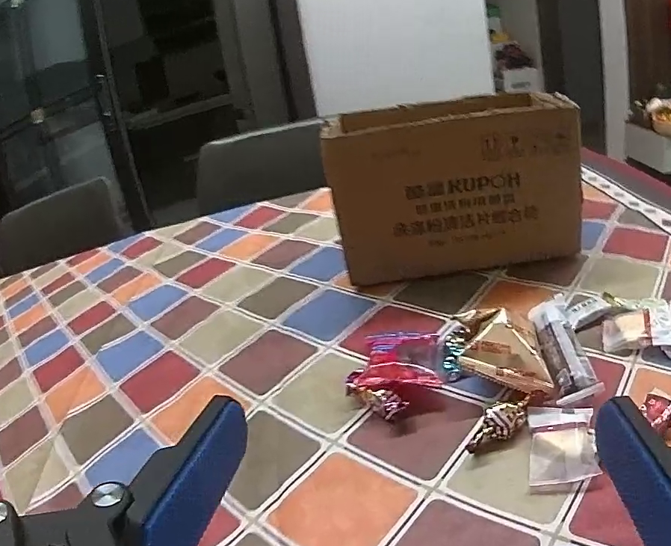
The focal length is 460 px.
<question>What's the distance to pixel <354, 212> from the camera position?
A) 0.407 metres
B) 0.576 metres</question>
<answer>A</answer>
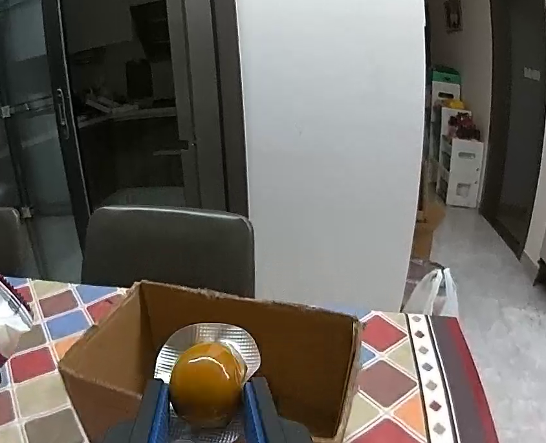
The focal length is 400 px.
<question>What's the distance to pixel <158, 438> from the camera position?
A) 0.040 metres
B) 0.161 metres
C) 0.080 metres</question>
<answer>C</answer>
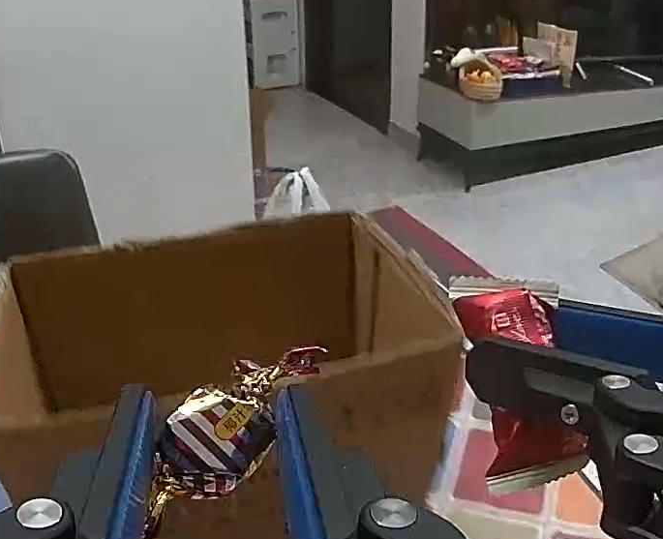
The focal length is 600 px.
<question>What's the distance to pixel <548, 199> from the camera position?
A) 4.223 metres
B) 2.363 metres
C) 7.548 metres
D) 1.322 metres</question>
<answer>B</answer>
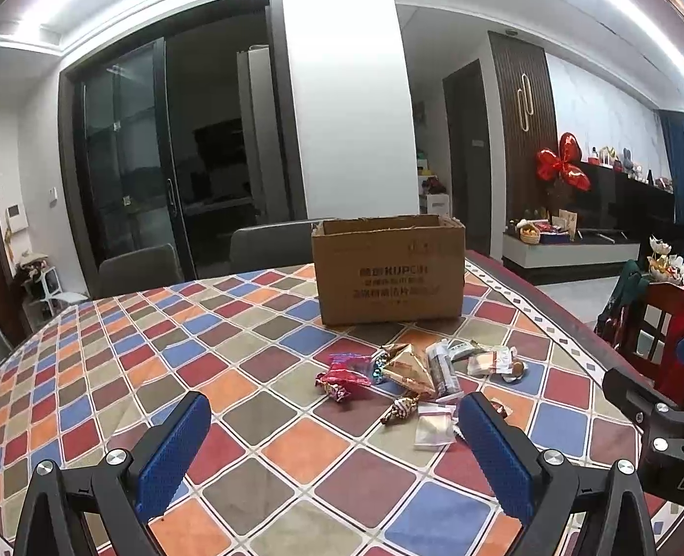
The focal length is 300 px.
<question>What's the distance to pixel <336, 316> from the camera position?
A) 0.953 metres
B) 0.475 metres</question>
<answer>B</answer>
